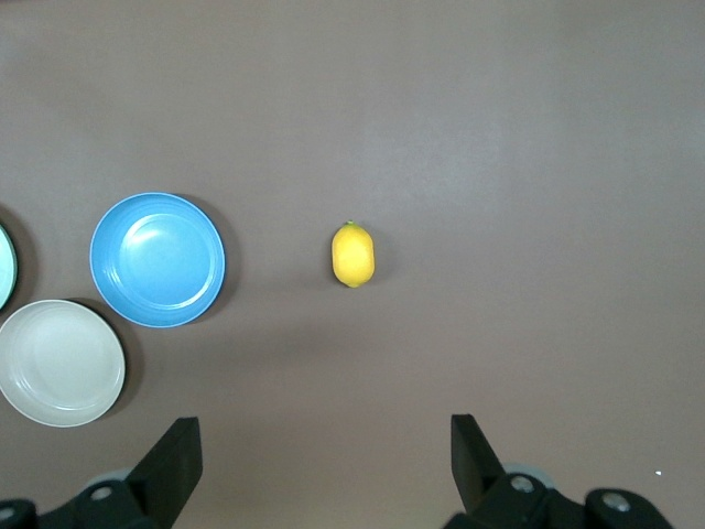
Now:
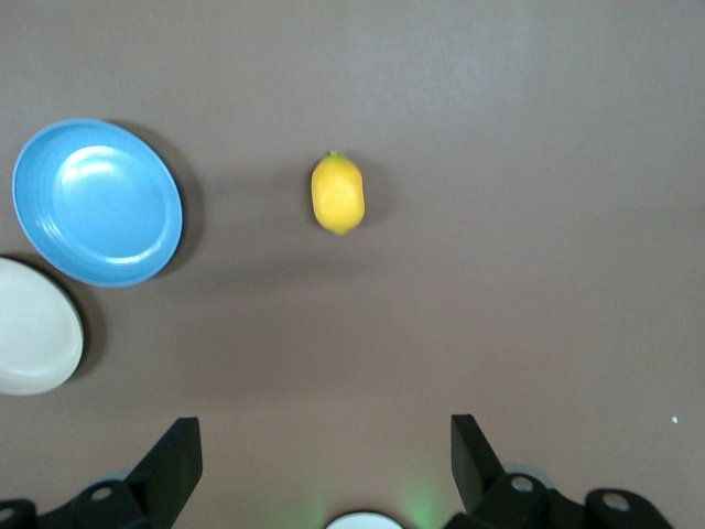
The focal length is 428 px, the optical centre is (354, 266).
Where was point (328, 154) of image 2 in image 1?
[346, 224]
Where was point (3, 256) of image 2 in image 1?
[70, 300]
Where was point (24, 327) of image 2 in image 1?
[75, 365]
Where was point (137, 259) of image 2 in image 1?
[182, 306]
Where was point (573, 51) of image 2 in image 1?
[535, 151]
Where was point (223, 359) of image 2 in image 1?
[244, 400]
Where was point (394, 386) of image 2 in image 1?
[398, 430]
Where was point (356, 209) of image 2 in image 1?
[367, 267]
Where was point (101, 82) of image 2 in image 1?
[173, 165]
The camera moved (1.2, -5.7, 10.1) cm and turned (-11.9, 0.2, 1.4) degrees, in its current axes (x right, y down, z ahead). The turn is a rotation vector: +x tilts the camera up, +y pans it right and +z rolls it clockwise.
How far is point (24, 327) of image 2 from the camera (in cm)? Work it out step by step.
Same point in image 1: (75, 365)
Lens distortion: small
With the camera's turn undone = (75, 365) rotated by (11.9, -0.2, -1.4) degrees = (82, 281)
Shift in x = 82 - 24 = 58 px
Pixels from centre = 82 - 354 = -272 px
Depth = (focal length * move right - pixels from centre * move ahead) / shift = (428 * 1.2 - (-272) * 10.1) / 58 = (513.6 - (-2747.2)) / 58 = 3260.8 / 58 = 56.2 cm
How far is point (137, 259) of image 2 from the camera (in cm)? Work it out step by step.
Same point in image 1: (182, 306)
Lens distortion: small
With the camera's turn undone = (182, 306) rotated by (11.9, -0.2, -1.4) degrees = (180, 221)
Shift in x = 180 - 137 = 43 px
Pixels from centre = 180 - 354 = -174 px
Depth = (focal length * move right - pixels from centre * move ahead) / shift = (428 * 1.2 - (-174) * 10.1) / 43 = (513.6 - (-1757.4)) / 43 = 2271 / 43 = 52.8 cm
